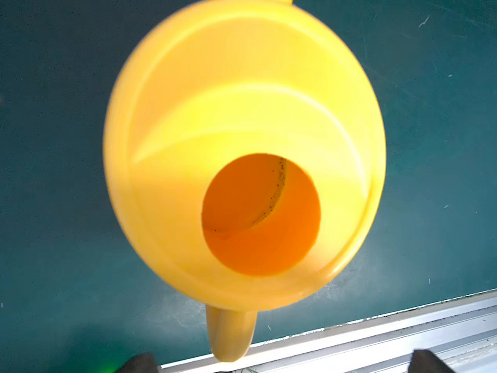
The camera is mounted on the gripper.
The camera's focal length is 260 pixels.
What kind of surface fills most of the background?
A dark green, scuffed flat surface
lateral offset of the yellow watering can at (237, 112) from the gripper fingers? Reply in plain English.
Centering the tool tip on the yellow watering can at (237, 112) calls for a sideways translation of 12 millimeters left.
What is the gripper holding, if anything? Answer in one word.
Nothing
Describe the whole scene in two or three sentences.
A yellow watering can is seen from above, with a round opening showing its orange-looking interior and some dark specks inside. It is on a dark green, lightly scuffed surface, with a silvery metal rail running along the lower right. The dark tips of the gripper show at the bottom edge of the photo.
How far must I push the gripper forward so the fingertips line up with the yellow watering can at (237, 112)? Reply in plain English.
Projected onto the approach axis, the distance from the fingertips to the yellow watering can at (237, 112) comes to 7 millimeters.
